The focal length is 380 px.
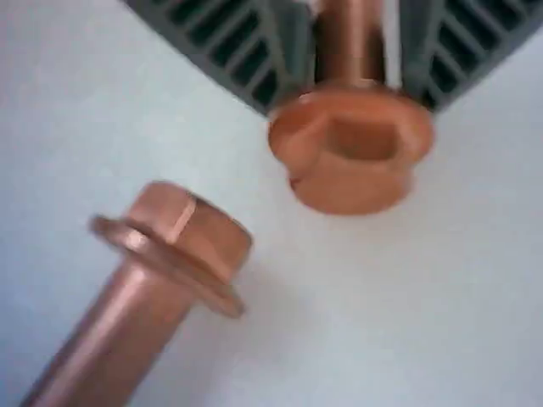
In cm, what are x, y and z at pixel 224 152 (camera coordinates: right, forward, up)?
(-1.1, 11.5, 1.4)

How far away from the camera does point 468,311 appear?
141mm

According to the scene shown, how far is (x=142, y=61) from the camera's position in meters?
0.104

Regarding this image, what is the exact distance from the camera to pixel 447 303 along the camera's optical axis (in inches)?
5.49

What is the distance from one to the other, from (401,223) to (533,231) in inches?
1.70

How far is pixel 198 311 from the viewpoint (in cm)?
14.2

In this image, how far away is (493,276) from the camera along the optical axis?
0.134 meters

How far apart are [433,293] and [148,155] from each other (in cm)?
10.8

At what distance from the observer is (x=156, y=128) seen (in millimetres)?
112

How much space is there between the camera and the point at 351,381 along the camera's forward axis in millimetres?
157

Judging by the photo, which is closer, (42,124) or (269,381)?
(42,124)

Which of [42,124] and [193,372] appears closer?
[42,124]

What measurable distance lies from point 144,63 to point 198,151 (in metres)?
0.028

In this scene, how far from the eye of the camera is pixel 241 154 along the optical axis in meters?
0.115

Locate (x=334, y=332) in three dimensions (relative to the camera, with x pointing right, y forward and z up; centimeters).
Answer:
(2.7, 14.6, -5.1)

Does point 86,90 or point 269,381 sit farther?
point 269,381

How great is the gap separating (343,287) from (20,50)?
122 millimetres

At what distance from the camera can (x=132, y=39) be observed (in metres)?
0.102

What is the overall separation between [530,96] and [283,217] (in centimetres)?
7.8

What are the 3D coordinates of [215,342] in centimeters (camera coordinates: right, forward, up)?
(-1.8, 14.8, -5.5)

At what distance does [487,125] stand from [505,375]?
10.8 cm
